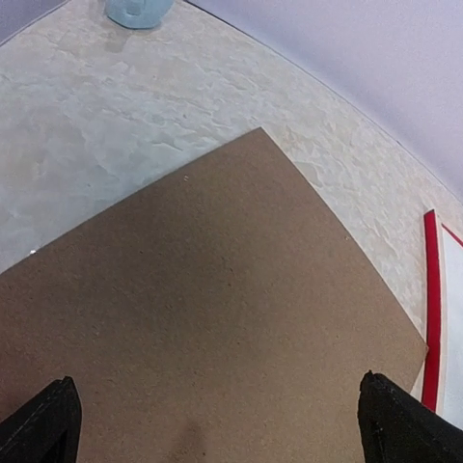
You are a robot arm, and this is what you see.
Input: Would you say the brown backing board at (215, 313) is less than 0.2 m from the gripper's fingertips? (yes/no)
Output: yes
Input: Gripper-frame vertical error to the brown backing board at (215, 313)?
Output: down: 0.065 m
